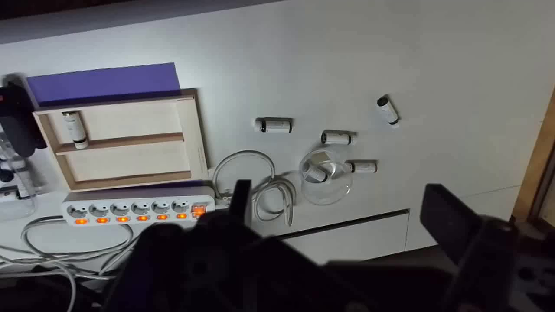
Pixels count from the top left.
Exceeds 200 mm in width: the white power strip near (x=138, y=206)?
Nope

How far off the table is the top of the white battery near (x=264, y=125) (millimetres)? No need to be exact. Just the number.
15

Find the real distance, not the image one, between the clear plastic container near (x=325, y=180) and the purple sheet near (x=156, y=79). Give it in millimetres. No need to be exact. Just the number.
432

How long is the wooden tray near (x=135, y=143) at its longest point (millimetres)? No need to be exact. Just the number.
284

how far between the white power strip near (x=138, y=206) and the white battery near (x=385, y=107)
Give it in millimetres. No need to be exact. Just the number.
581

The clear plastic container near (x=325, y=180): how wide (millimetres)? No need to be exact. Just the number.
124

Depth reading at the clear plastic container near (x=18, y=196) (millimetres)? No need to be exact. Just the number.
653

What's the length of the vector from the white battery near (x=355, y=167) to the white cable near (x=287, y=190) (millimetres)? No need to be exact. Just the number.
172

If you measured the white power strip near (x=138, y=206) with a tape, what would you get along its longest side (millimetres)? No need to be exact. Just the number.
314

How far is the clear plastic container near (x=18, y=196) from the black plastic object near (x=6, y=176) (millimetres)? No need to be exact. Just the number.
58

